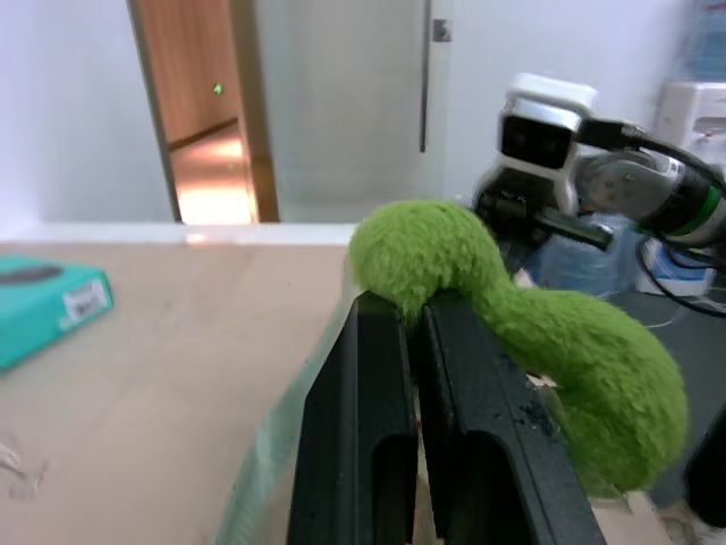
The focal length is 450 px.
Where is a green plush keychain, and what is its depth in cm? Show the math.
Pixel: (624, 414)
Endpoints: (389, 204), (673, 460)
Span in the image = √((673 - 389)² + (460 - 204)²) = 382 px
True span ≈ 7.4 cm
Depth = focal length × true span / span in the image = 450 × 7.4 / 382 = 8.7 cm
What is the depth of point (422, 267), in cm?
8.6
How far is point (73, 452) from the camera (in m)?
0.312
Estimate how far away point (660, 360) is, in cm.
8.3
